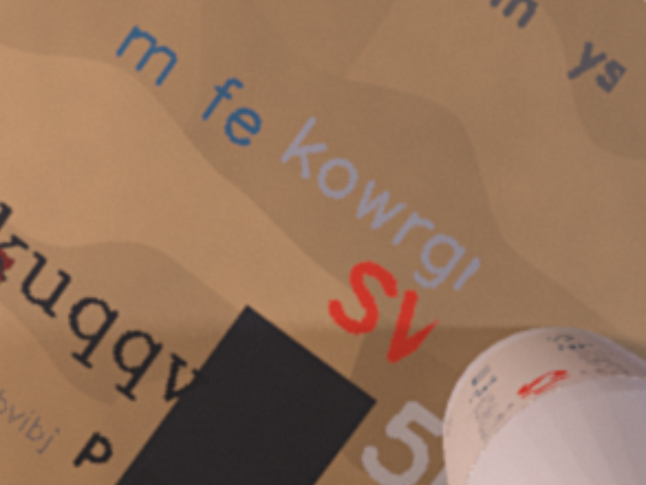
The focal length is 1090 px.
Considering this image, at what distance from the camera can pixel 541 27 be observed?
12.70 inches

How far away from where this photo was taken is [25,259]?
0.337 m

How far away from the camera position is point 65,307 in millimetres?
336

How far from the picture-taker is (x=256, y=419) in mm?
332

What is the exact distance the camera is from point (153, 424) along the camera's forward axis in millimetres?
335

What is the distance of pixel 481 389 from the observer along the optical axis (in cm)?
27.9

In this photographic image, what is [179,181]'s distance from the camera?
33.2 cm
